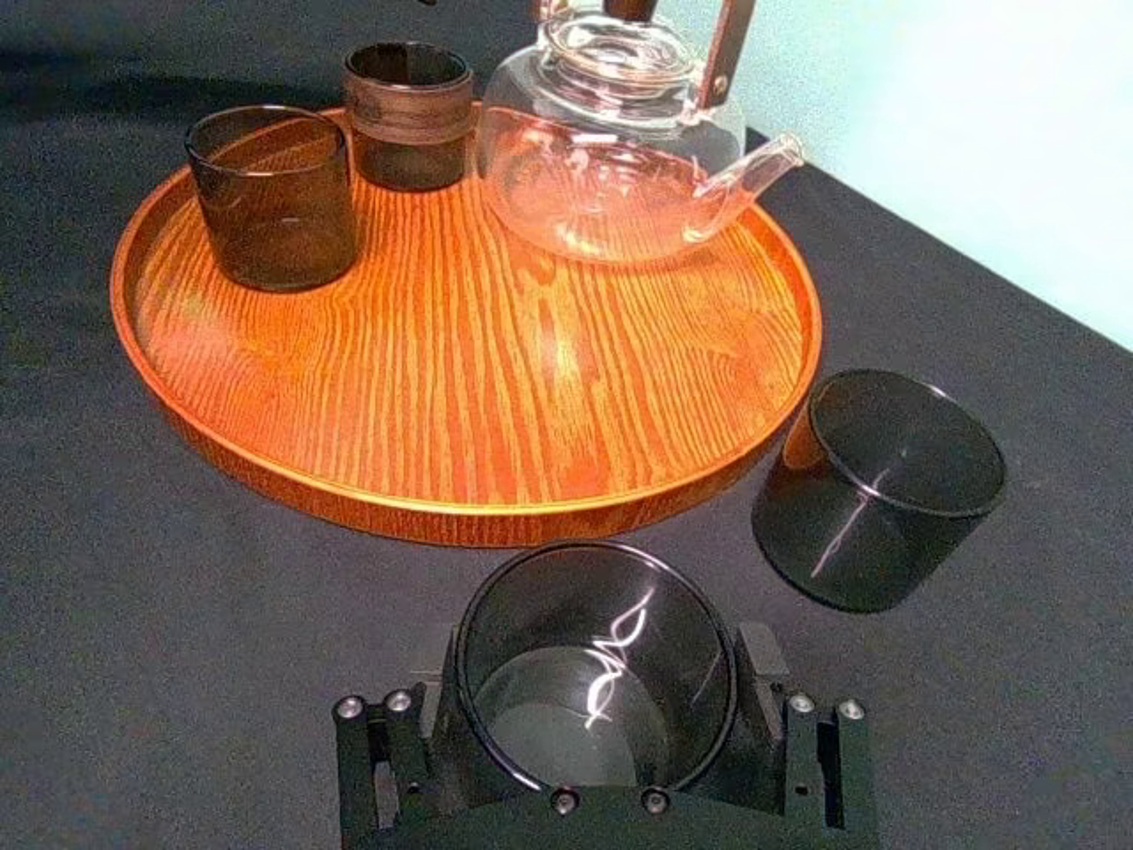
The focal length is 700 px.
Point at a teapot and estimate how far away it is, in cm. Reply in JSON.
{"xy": [611, 160], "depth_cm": 32.8}
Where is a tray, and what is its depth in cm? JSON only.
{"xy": [478, 390], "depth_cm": 29.3}
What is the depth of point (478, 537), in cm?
23.8
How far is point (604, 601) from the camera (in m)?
0.191
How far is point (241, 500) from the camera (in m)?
0.244
